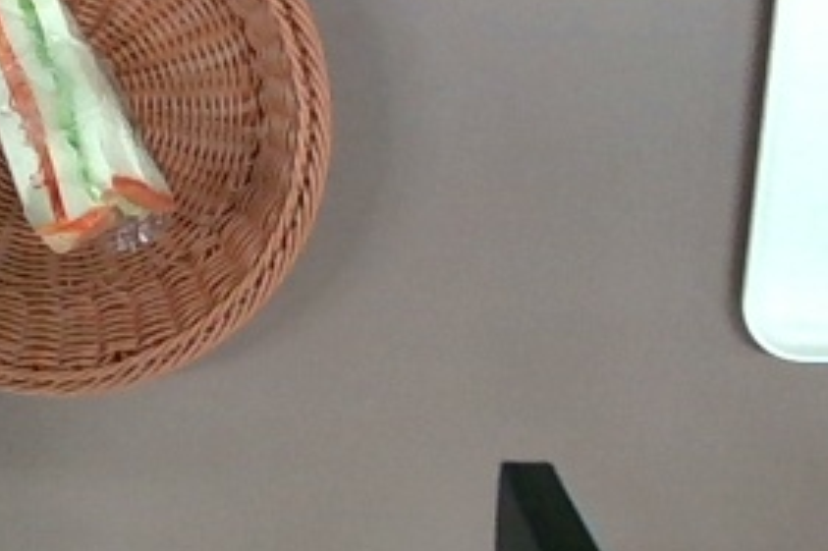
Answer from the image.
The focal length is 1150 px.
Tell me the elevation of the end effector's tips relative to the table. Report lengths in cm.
The drop is 44.9cm.
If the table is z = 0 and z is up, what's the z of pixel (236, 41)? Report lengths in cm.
It's 1.7cm up.
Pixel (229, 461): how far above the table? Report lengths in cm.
Its height is 0.0cm.
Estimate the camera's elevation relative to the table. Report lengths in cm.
The camera is at 59.6cm.
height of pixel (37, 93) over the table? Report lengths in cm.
Its height is 9.0cm.
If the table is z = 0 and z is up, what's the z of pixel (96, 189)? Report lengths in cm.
Its height is 12.1cm.
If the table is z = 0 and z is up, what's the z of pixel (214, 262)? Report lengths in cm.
Its height is 3.2cm.
